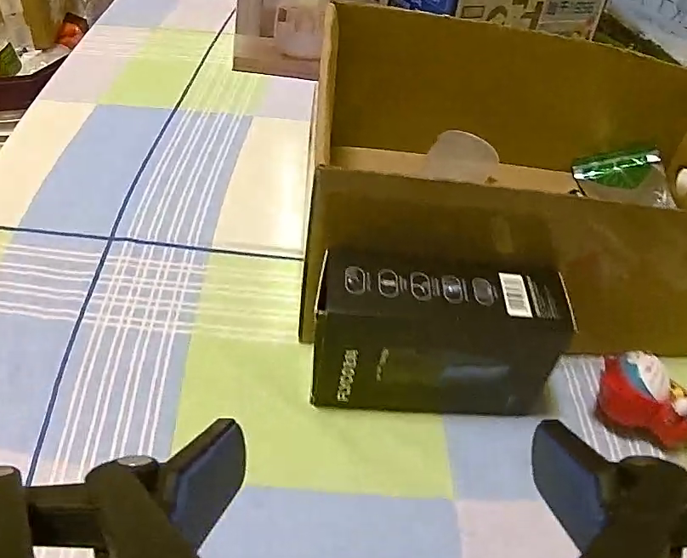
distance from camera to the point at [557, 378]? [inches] Estimated at 15 inches.
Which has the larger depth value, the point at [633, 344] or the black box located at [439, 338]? Looks like the point at [633, 344].
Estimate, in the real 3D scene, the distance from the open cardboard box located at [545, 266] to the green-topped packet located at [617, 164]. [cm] I get 24 centimeters.
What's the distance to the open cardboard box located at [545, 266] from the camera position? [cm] Roughly 33 centimeters from the viewpoint.
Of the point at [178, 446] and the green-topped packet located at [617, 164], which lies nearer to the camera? The point at [178, 446], it seems.
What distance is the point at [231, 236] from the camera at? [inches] Approximately 17 inches.
